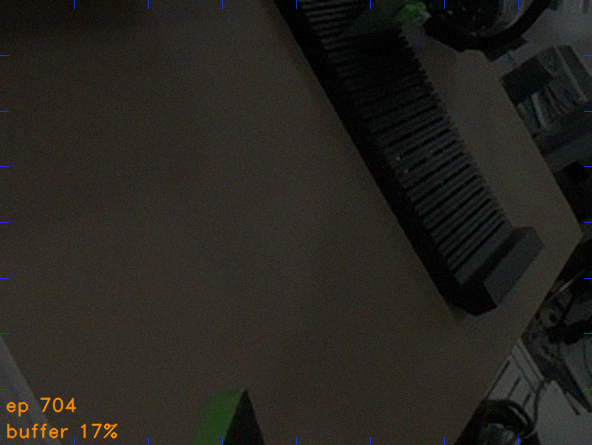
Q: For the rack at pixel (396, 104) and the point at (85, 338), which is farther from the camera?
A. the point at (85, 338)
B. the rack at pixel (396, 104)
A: B
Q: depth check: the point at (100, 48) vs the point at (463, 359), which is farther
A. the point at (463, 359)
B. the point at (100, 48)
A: A
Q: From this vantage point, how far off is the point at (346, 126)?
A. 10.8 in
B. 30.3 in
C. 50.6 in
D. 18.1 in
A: B
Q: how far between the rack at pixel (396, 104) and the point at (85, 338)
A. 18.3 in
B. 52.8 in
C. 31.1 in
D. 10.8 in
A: A
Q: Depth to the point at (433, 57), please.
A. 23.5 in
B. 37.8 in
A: B
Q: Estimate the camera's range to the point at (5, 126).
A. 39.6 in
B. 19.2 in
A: B
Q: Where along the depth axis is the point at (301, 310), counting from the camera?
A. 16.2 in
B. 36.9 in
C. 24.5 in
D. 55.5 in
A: C
